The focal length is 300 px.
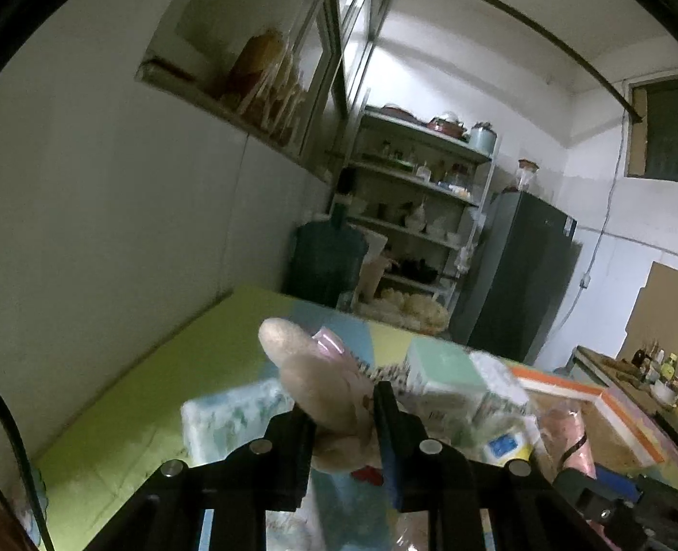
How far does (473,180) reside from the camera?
6.960ft

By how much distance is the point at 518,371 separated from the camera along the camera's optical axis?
0.38m

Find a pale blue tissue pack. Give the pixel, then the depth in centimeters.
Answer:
(228, 418), 15.8 centimeters

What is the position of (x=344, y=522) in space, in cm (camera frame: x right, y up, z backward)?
(0.2, -15.9, -14.4)

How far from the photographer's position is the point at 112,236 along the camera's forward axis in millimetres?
188

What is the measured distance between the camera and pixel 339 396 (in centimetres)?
9.4

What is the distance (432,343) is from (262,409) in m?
0.20

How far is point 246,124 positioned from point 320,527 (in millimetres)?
465

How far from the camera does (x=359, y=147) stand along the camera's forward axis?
2.16 meters

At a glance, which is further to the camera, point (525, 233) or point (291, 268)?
point (525, 233)

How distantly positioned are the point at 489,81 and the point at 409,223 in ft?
5.40

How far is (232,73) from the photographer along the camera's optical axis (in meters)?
0.34

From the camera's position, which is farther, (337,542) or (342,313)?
(342,313)

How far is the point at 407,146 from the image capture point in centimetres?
214.7

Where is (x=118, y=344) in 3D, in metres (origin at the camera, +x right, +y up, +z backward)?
(-0.206, -0.056, -0.214)

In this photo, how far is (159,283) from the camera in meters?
0.28

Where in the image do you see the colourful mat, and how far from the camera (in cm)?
[124, 411], 17.8 cm

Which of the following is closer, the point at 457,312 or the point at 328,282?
the point at 328,282

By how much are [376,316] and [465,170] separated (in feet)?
5.52

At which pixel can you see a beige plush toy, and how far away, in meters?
(317,387), 0.091 meters
